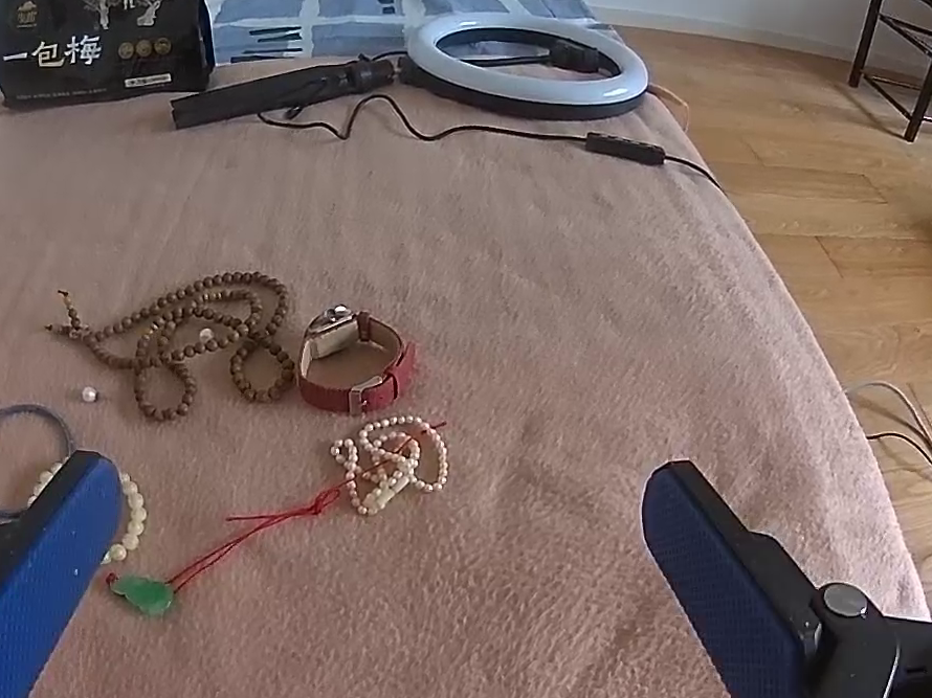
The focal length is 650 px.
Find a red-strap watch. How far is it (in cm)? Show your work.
Position in the image: (338, 330)
Opposite edges: (301, 346), (410, 382)
Size in the image = √((410 - 301)² + (382 - 346)²) = 115 px
True size ≈ 6.2 cm
Depth = focal length · true size / size in the image = 650 · 6.2 / 115 = 35.0 cm
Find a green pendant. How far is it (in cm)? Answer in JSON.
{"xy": [147, 594], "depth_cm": 24.5}
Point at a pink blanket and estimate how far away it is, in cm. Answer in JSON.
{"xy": [466, 694], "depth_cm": 21.7}
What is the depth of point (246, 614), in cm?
24.4
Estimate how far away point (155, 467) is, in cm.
29.9
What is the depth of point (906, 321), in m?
0.798
